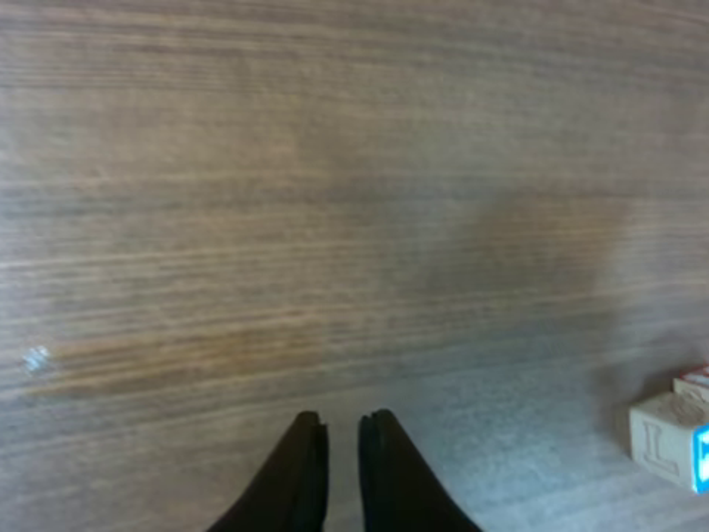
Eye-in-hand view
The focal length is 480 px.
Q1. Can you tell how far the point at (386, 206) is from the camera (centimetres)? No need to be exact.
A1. I'd say 18 cm.

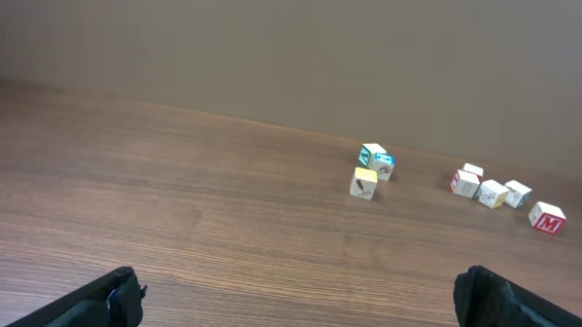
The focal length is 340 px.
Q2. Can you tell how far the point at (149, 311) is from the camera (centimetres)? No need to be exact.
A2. I'd say 27 cm.

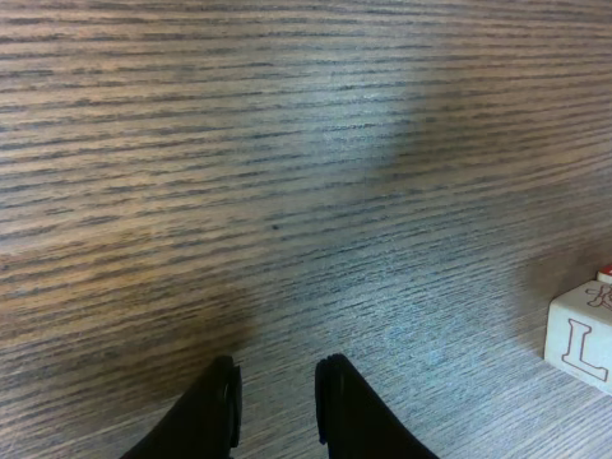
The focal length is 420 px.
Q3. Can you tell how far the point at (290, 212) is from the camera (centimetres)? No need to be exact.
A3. I'd say 10 cm.

